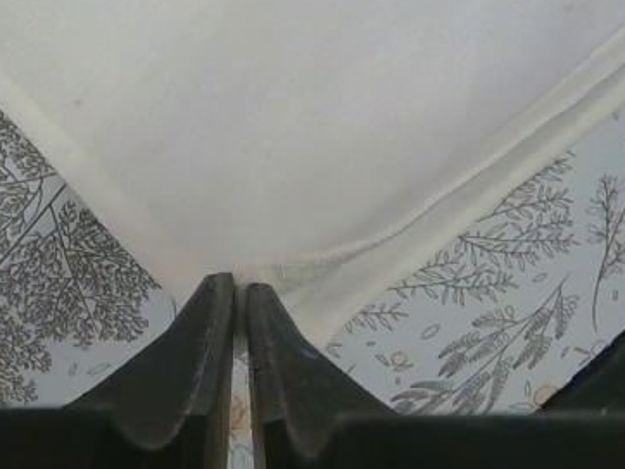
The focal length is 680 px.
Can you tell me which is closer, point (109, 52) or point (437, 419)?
point (437, 419)

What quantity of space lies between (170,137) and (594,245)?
0.551ft

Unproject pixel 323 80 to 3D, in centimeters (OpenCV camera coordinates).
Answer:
(0.4, -5.3, 23.1)

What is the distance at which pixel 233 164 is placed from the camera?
0.236 metres

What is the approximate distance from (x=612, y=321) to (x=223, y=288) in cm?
20.2

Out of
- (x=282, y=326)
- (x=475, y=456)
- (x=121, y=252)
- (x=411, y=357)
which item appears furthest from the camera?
(x=411, y=357)

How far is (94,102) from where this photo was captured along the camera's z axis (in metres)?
0.223

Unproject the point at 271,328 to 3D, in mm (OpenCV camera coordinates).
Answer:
(-7, 15, 112)

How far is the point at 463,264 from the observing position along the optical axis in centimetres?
26.6

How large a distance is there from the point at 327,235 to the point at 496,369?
0.094 metres

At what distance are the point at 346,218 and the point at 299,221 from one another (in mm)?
17

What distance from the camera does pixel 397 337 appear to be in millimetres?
272

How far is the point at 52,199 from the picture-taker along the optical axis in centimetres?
23.1

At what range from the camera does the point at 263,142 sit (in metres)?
0.234

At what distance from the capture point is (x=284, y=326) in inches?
4.47

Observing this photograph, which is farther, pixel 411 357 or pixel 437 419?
pixel 411 357

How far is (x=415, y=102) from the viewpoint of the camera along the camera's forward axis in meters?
0.239

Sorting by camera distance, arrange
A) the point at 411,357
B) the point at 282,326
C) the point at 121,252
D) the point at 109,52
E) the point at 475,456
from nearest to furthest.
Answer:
1. the point at 475,456
2. the point at 282,326
3. the point at 109,52
4. the point at 121,252
5. the point at 411,357

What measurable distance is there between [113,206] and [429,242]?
117 mm

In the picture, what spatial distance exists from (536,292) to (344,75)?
0.117m

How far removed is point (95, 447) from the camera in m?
0.040

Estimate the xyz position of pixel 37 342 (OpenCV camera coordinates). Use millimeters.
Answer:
(-104, 41, 247)

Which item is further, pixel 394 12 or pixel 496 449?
pixel 394 12
